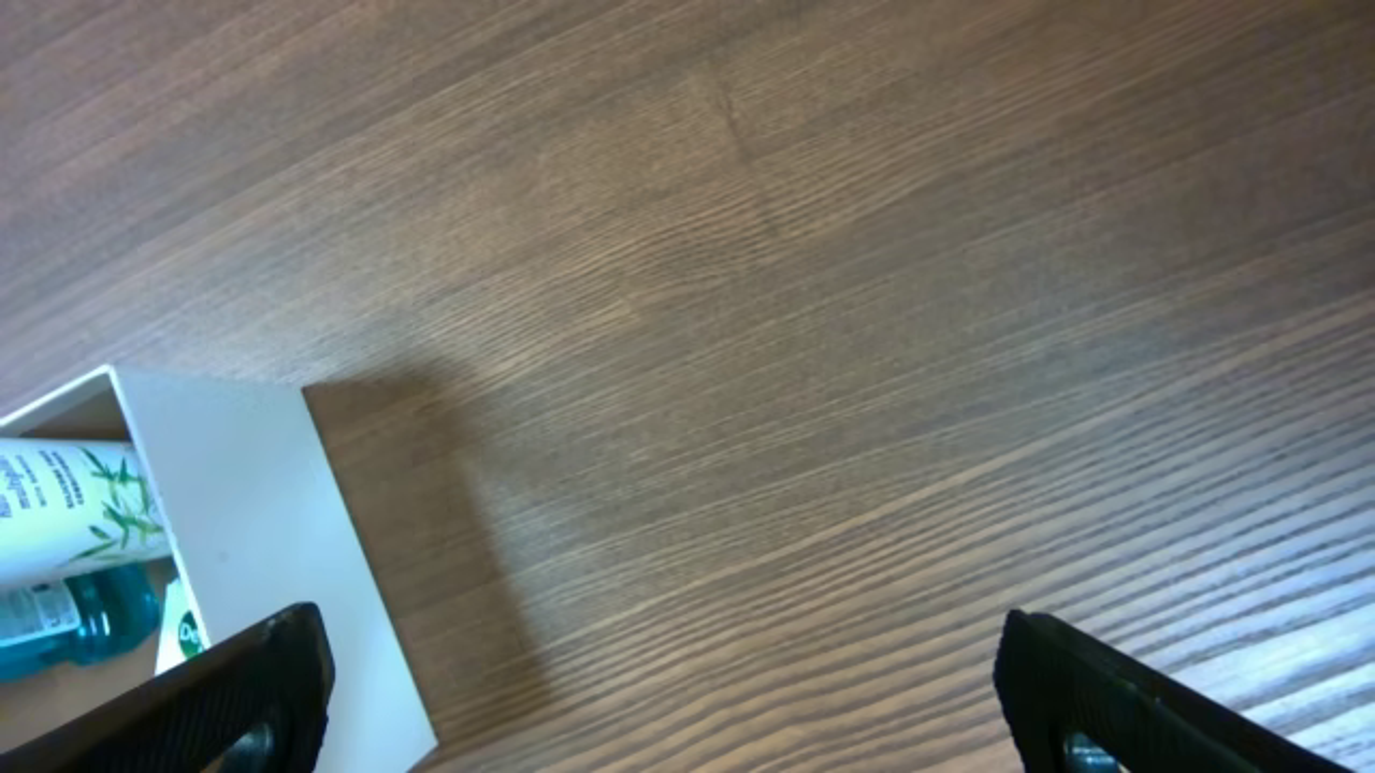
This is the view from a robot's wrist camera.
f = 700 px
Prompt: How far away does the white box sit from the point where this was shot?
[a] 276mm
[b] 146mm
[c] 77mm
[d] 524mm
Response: a

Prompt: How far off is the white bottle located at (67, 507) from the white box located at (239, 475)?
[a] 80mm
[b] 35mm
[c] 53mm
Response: c

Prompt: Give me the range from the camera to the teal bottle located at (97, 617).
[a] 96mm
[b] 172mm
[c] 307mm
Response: c

